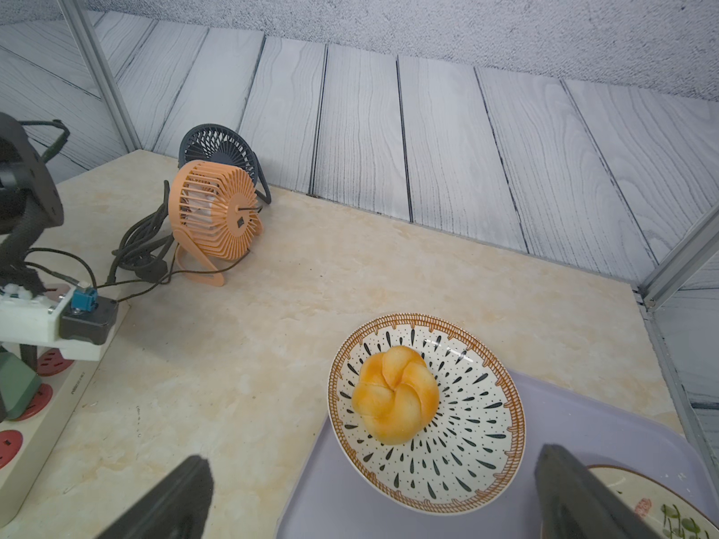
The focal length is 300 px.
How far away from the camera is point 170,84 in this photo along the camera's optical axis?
26.90 inches

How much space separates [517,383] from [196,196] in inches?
17.87

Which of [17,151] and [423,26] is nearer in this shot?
[17,151]

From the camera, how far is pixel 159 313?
39.5cm

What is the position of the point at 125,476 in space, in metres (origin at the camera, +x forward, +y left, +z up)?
(0.266, 0.219, -0.180)

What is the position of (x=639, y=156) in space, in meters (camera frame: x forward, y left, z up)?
(0.445, -0.395, 0.147)

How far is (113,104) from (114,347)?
0.620m

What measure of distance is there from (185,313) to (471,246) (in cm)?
46.2

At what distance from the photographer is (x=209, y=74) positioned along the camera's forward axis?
63.8cm

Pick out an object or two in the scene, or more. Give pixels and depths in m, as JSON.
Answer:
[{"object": "dark blue fan", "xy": [218, 145], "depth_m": 0.525}, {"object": "bread roll", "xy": [396, 397], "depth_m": 0.294}, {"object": "orange fan", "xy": [217, 210], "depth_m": 0.401}, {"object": "dotted plate", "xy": [478, 406], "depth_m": 0.319}]

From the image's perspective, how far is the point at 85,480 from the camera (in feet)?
0.862

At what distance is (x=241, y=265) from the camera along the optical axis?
0.466 metres

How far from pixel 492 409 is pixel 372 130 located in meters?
0.464

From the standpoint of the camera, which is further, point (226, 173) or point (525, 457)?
point (226, 173)

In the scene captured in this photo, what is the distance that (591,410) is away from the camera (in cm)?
33.9

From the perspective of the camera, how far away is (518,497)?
27.5 centimetres

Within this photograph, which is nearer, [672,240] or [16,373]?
[16,373]

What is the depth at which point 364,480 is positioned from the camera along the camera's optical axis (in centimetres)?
27.4
